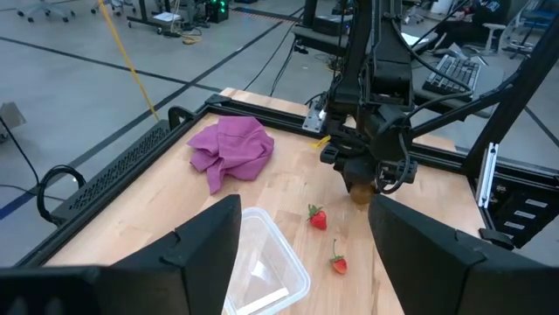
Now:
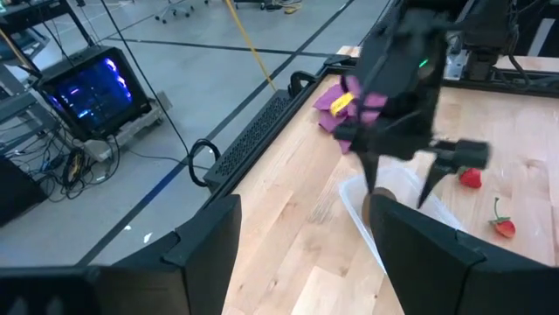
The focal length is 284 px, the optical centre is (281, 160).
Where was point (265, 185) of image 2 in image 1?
[119, 226]
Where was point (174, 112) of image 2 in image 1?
[26, 129]
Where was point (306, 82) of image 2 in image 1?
[183, 118]
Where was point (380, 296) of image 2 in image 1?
out of view
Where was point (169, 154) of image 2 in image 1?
[12, 181]
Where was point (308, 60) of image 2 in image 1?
[201, 93]
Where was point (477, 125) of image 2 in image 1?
[329, 173]
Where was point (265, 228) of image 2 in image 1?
hidden
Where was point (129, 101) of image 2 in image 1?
out of view
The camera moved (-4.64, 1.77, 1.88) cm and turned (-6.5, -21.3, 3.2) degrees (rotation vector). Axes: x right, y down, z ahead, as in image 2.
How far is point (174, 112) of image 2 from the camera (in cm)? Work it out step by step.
Match in image 1: (26, 129)
Lens distortion: small
Corrected for the turn = (26, 129) rotated by (6.5, 21.3, -3.2) degrees = (170, 115)
Disparity in x = 170 - 174 = -4 px, too small to triangulate
Depth by eye ≈ 249.8 cm
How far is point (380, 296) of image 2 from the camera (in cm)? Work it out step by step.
Match in image 1: out of view, so can't triangulate
Depth by eye ≈ 37.0 cm
